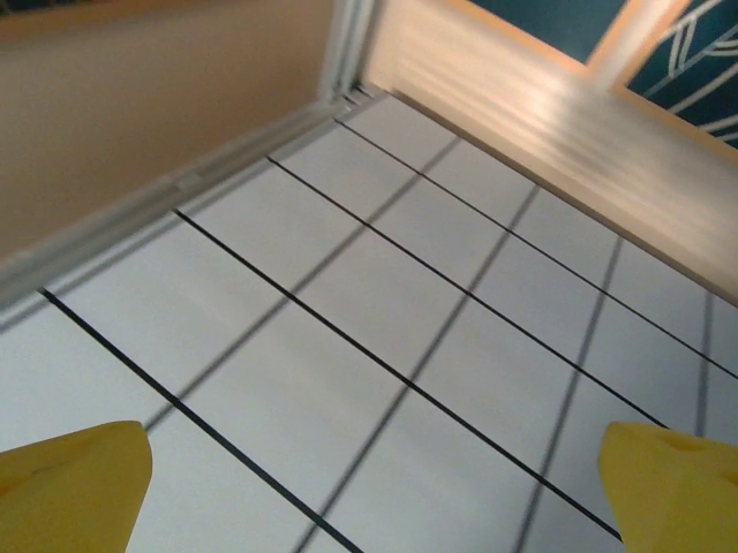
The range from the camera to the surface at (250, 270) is 0.318 m.
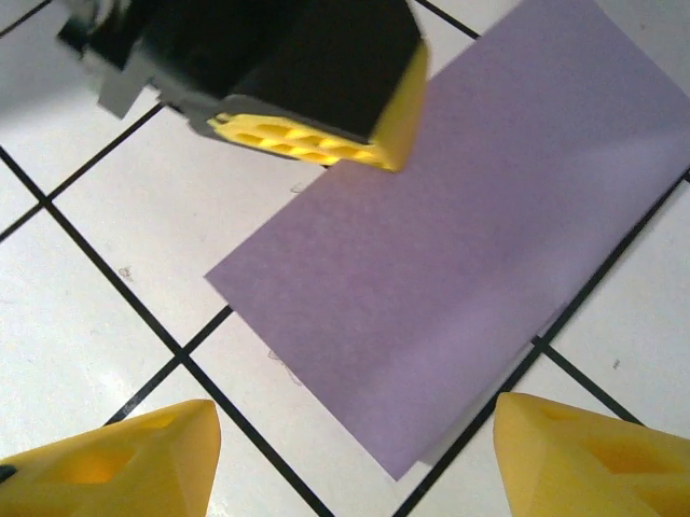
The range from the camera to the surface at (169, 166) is 0.195 m.
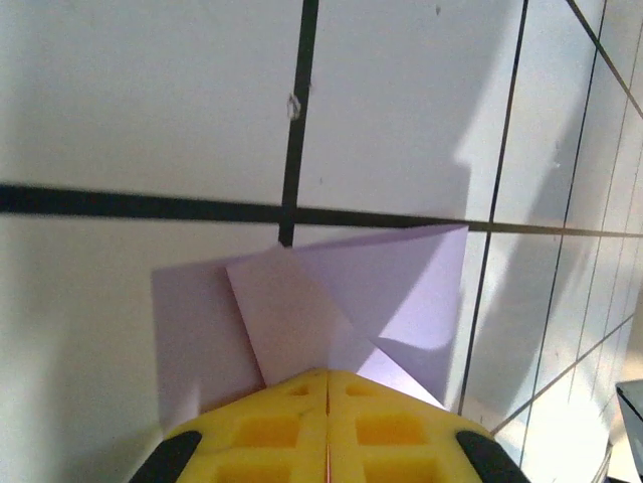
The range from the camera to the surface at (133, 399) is 0.065 m.
